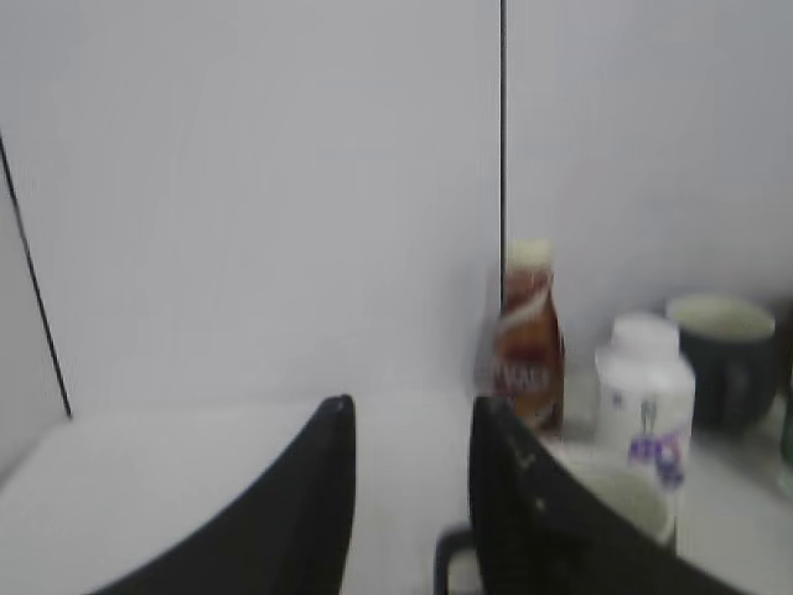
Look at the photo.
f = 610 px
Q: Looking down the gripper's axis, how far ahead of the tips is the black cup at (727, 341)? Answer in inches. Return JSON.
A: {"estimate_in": 12.0}
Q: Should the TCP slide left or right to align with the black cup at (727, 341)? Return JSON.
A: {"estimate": "right"}
